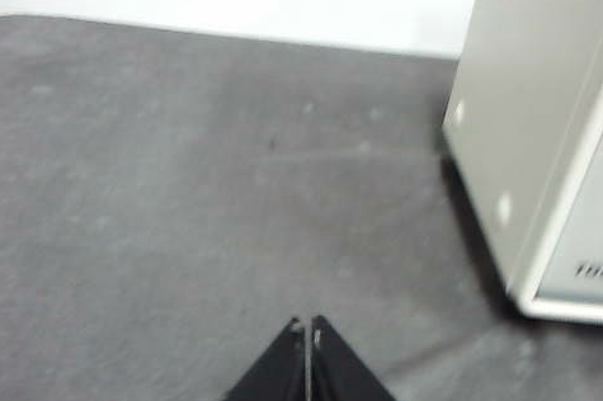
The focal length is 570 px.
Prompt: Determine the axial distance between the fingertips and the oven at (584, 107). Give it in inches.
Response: 4.9

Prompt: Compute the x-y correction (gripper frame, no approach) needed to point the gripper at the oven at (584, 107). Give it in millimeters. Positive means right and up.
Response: [109, 23]

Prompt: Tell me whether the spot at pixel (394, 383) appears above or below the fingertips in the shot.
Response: below

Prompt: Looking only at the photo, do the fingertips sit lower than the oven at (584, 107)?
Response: yes

